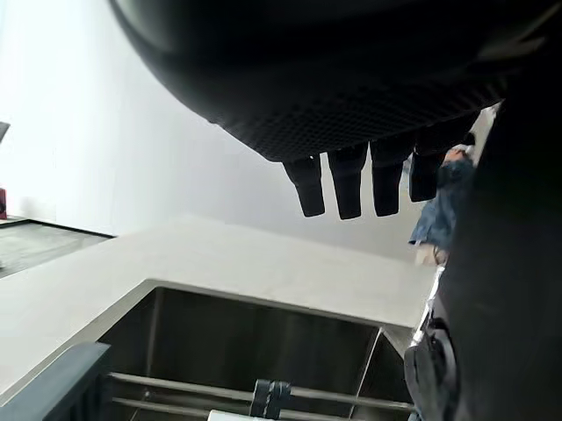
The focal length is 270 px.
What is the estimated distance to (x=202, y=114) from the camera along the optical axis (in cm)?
6.2

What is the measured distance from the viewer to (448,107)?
6.2 centimetres

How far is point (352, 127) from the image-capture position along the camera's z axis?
69mm

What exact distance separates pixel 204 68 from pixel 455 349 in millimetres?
91

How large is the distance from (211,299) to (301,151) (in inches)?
16.28

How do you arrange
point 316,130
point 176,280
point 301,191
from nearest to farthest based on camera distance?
point 316,130 → point 301,191 → point 176,280

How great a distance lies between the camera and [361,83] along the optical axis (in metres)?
0.06

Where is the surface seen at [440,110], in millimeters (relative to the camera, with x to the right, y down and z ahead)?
(34, -26, 63)

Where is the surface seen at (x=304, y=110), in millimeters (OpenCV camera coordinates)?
(2, -26, 63)

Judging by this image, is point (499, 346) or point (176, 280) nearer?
point (499, 346)

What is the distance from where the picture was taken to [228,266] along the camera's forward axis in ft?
2.07

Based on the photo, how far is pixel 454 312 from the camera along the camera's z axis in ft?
0.24

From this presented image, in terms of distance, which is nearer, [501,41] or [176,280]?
[501,41]

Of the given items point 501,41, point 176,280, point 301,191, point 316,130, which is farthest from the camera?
point 176,280

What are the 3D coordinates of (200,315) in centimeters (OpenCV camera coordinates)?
(-15.4, 15.5, 43.7)

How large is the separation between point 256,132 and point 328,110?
1.9 centimetres

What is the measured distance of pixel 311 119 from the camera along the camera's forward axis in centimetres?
6.6

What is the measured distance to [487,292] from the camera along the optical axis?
6.5cm

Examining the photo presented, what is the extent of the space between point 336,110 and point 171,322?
45.9 cm

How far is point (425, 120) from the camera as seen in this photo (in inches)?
2.61

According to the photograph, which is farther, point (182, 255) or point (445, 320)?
point (182, 255)

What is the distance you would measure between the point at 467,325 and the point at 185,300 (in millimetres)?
435
